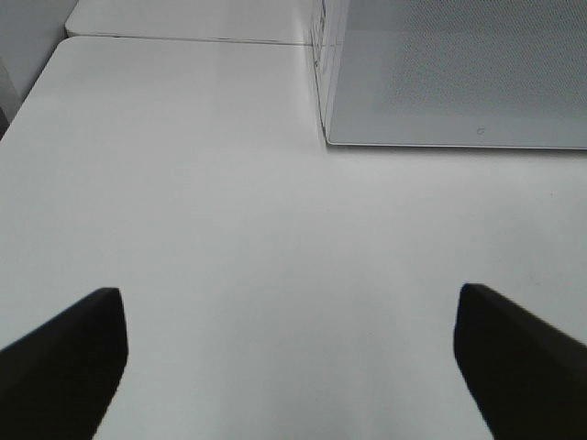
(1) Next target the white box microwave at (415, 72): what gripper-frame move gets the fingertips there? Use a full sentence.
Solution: The move that takes the tool tip to the white box microwave at (415, 72), in its own frame, is 12.8 cm right, 3.0 cm up and 36.5 cm forward.
